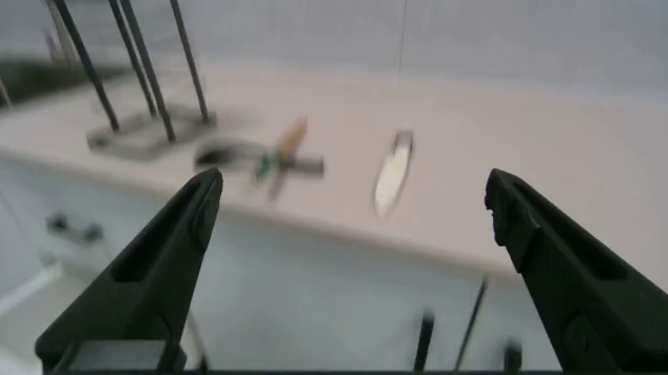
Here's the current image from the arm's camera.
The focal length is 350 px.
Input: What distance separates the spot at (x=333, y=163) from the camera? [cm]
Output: It's roughly 45.2cm from the lens.
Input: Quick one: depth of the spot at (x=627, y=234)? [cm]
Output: That's 33.3cm.
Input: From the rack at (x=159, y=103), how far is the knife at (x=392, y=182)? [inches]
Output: Best guess: 12.9in.
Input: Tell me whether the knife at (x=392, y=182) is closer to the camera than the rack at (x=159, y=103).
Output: yes
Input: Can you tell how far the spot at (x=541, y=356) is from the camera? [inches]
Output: Its depth is about 14.2in.
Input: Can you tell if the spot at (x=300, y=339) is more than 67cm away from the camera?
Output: no
